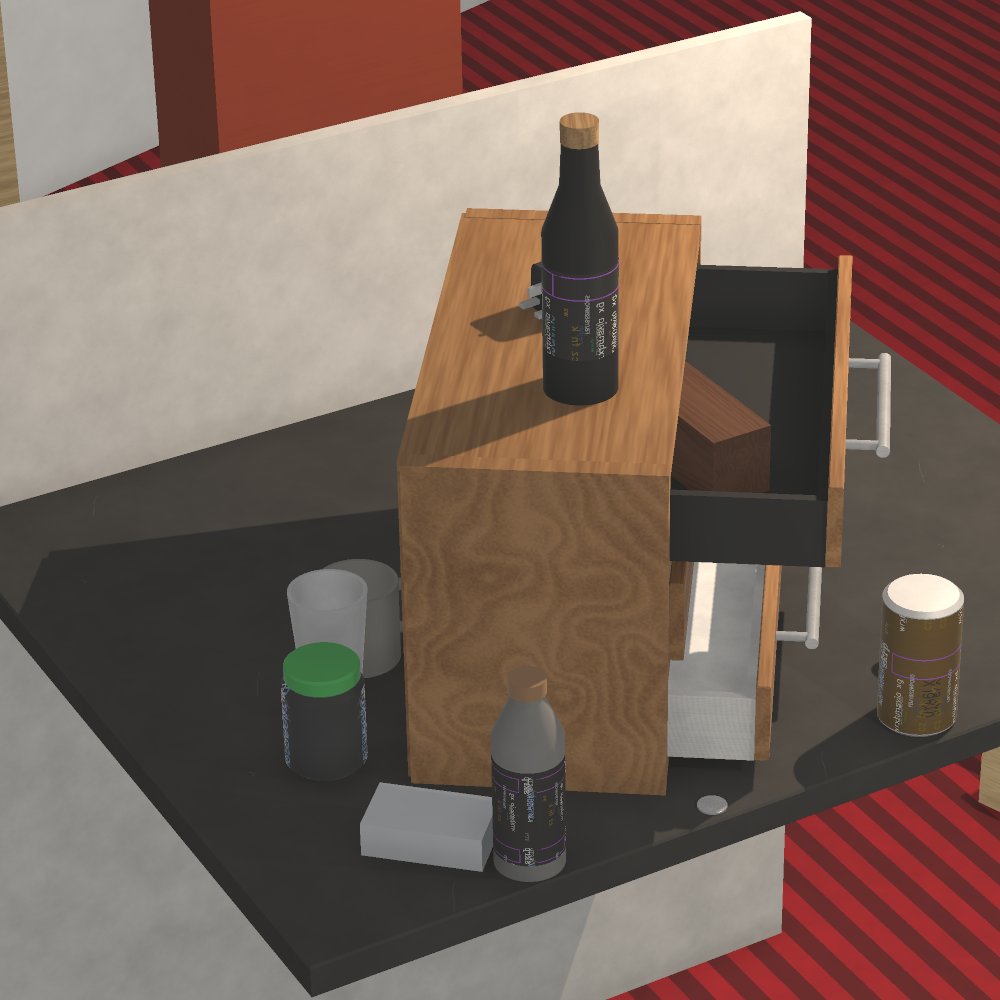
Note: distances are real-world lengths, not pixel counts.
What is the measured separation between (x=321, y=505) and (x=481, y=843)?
581mm

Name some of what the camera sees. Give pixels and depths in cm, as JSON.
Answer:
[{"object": "can", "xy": [920, 655], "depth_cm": 272.5}, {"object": "block", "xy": [428, 827], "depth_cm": 262.4}]

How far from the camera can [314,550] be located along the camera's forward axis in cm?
303.8

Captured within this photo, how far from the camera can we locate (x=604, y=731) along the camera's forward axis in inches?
105.53

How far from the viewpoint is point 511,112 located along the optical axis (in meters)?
3.206

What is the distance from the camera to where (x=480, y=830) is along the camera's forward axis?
2619 millimetres

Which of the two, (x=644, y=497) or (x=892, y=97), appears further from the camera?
(x=892, y=97)

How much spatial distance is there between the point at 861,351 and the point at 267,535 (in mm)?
662

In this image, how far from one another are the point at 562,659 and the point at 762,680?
0.539 ft

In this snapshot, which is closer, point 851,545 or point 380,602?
point 380,602

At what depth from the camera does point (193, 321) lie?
313.1 cm

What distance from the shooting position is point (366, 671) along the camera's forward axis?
2.856 m

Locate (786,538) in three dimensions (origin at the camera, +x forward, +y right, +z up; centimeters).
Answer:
(260.5, 22.1, -3.0)

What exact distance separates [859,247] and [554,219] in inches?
114.84

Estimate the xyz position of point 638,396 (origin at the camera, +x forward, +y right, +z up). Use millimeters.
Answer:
(2663, 109, 82)

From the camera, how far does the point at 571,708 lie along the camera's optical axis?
267.2 cm

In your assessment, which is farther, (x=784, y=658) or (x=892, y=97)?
(x=892, y=97)

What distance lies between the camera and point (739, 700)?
268.6 cm
